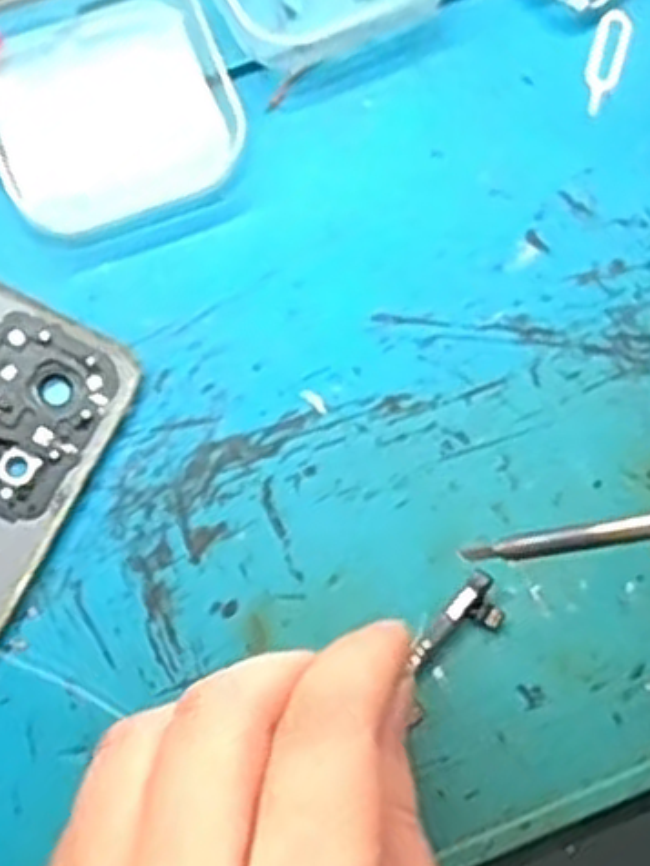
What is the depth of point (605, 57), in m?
0.32
